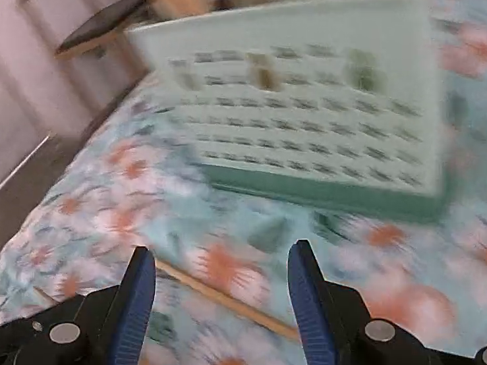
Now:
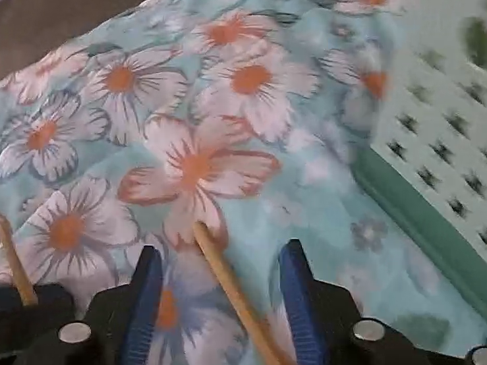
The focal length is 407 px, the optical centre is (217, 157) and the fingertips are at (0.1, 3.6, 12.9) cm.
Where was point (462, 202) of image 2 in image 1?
[273, 158]
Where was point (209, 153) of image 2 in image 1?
[127, 213]
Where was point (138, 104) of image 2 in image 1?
[84, 213]
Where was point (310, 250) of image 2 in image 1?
[189, 226]
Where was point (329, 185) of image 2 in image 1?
[190, 195]
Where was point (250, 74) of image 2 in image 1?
[134, 167]
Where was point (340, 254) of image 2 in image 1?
[208, 221]
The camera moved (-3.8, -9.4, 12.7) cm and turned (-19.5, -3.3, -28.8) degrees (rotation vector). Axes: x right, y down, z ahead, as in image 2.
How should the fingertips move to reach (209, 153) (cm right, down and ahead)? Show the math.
Same point in image 1: (127, 213)
Lens distortion: small
Corrected for the turn = (127, 213) rotated by (19.5, 3.3, 28.8) degrees = (167, 33)
Disparity in y = 33 − 153 = -120 px
Pixels from centre = 33 − 157 = -124 px
Depth = (focal length × move down − pixels from centre × move ahead) / disparity = (407 × (-9.4) − (-124) × 12.7) / (-120) = (-3825.8 − (-1574.8)) / (-120) = -2251 / (-120) = 18.8 cm
Right of the camera = (x − centre x) × depth / focal length = (209 − 217) × 18.8 / 407 = -0.4 cm
Down from the camera = (y − centre y) × depth / focal length = (153 − 157) × 18.8 / 407 = -0.2 cm
From the fingertips = (right, down, depth) − fingertips = (-0.4, -0.2, 18.8) − (0.1, 3.6, 12.9) = (-0.5, -3.8, 5.9) cm
Is that point where the fingertips would close? no
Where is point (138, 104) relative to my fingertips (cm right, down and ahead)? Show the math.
Same point in image 1: (84, 213)
Lens distortion: small
Corrected for the turn = (84, 213) rotated by (19.5, 3.3, 28.8) degrees = (128, 11)
Disparity in y = 11 − 104 = -93 px
Pixels from centre = 11 − 157 = -146 px
Depth = (focal length × move down − pixels from centre × move ahead) / disparity = (407 × (-9.4) − (-146) × 12.7) / (-93) = (-3825.8 − (-1854.2)) / (-93) = -1971.6 / (-93) = 21.2 cm
Right of the camera = (x − centre x) × depth / focal length = (138 − 217) × 21.2 / 407 = -4.1 cm
Down from the camera = (y − centre y) × depth / focal length = (104 − 157) × 21.2 / 407 = -2.8 cm
From the fingertips = (right, down, depth) − fingertips = (-4.1, -2.8, 21.2) − (0.1, 3.6, 12.9) = (-4.2, -6.4, 8.3) cm
Is that point where the fingertips would close? no
